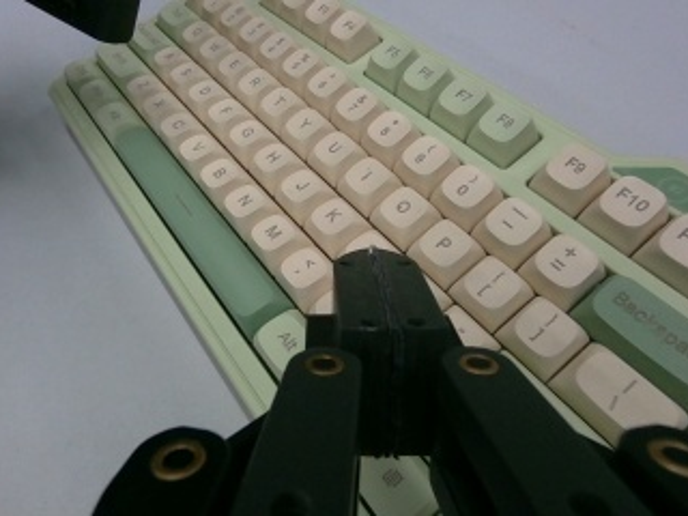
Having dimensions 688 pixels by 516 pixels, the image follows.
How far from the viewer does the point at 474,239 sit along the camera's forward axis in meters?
0.145

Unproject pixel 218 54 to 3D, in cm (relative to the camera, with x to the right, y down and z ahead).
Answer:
(-5.9, -9.5, 21.7)

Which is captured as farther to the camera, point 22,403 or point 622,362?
point 22,403

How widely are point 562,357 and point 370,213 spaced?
0.074 m

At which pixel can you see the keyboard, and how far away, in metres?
(306, 151), 0.180 metres

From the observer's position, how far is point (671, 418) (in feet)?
0.366

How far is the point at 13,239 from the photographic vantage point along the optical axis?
8.44 inches

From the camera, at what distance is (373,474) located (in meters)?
0.111

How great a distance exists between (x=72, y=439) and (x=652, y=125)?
0.257 metres

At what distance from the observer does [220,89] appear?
205 millimetres

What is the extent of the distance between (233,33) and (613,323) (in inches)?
7.98

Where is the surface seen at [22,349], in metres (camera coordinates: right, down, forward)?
(-0.129, 0.037, 0.182)

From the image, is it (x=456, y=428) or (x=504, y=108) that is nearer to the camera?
(x=456, y=428)

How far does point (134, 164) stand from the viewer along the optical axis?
19.2 cm

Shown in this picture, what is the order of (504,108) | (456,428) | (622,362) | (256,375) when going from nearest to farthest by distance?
(456,428) < (622,362) < (256,375) < (504,108)

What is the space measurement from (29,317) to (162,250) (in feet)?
0.239

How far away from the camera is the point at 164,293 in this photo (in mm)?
187

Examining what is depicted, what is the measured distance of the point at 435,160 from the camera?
0.159 metres
